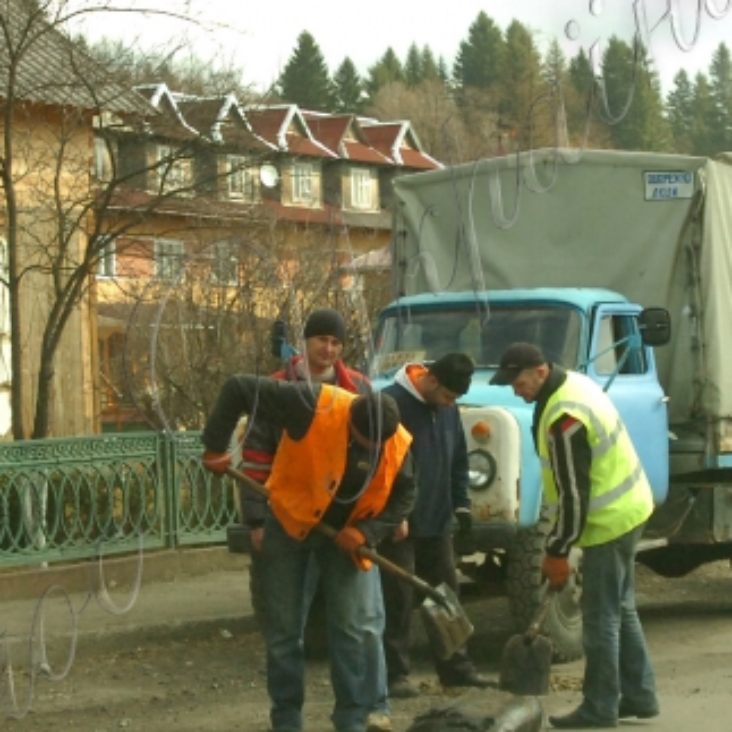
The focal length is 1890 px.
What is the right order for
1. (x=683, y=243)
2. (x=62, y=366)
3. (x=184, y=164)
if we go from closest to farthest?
(x=683, y=243) → (x=184, y=164) → (x=62, y=366)

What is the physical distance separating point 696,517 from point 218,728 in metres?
5.60

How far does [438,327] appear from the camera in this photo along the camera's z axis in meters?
13.1

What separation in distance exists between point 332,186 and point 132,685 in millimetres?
32517

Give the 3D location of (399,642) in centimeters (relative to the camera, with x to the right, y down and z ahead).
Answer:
(19, 156, 1067)

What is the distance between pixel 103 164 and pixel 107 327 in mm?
5179

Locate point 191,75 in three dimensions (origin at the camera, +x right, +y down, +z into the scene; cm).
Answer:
(-164, -272, 1768)

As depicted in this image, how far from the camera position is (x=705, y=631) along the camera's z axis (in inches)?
547

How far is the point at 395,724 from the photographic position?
9383 millimetres

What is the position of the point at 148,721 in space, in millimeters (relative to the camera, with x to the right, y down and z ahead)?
(-1101, 1805, 9490)

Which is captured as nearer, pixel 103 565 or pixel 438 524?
pixel 438 524

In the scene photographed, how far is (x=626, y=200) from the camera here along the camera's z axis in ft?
46.0

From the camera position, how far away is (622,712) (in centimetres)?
953

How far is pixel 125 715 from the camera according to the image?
9737 mm

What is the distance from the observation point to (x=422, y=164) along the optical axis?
5097cm

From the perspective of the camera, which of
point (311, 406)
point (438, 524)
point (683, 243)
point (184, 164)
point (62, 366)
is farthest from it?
point (62, 366)

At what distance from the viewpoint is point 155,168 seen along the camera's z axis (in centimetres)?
1791

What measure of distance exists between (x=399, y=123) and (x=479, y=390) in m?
39.5

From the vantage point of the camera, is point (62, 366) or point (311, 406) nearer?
point (311, 406)

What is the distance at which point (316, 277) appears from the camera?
2067 cm

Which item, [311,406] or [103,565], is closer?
[311,406]

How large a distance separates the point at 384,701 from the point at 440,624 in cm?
129

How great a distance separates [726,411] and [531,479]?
2576 mm
